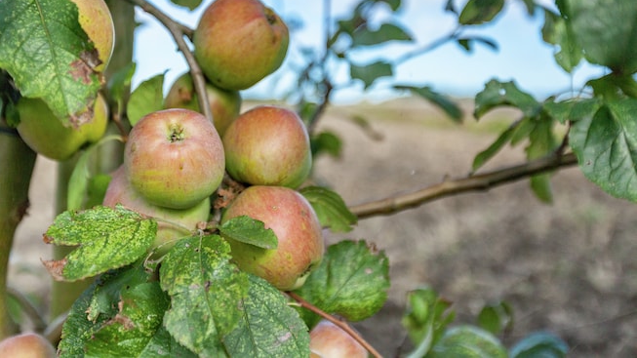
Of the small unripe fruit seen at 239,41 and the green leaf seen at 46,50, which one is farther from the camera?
the small unripe fruit
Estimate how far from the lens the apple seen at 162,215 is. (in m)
0.657 m
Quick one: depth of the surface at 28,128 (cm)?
72.2 cm
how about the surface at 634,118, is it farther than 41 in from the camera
no
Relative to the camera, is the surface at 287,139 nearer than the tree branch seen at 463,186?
yes
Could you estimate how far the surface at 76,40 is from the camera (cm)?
60.2 cm
